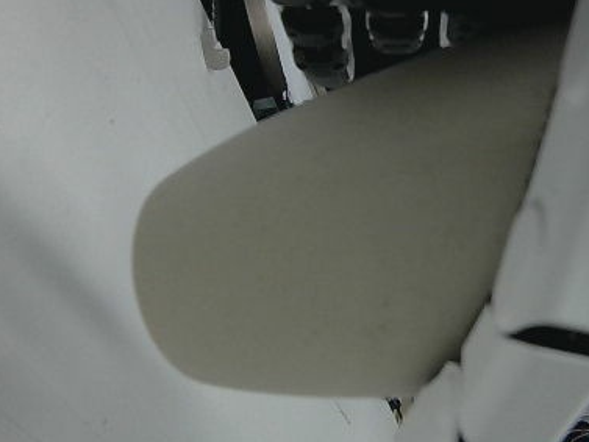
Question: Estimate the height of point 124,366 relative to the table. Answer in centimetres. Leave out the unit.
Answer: 0.0

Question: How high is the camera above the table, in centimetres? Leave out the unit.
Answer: 23.3

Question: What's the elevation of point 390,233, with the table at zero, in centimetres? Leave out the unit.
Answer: 21.3

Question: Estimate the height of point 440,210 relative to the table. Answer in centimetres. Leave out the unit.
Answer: 22.2

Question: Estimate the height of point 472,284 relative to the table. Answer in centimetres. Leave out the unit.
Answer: 22.4

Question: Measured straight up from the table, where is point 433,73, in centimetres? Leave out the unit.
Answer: 22.3

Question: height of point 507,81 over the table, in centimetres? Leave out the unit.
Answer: 23.5

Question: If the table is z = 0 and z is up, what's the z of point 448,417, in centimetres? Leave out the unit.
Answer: 21.7

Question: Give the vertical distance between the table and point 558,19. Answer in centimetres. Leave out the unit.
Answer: 24.4

